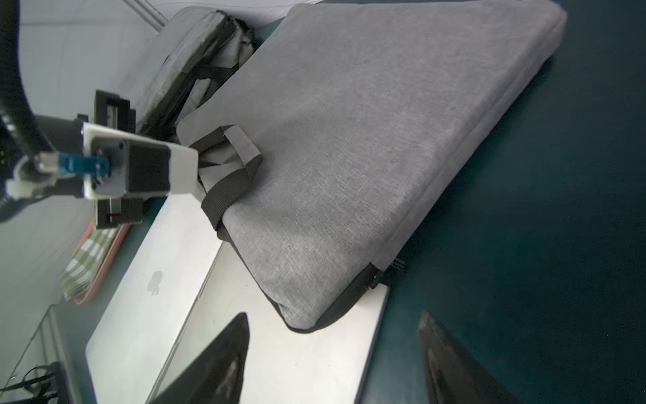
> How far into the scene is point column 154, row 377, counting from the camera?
274 millimeters.
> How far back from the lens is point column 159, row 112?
411 millimeters.
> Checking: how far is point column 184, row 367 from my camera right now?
254 millimeters.
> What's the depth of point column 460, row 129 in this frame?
154 millimeters.
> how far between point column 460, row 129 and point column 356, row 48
141 millimeters.
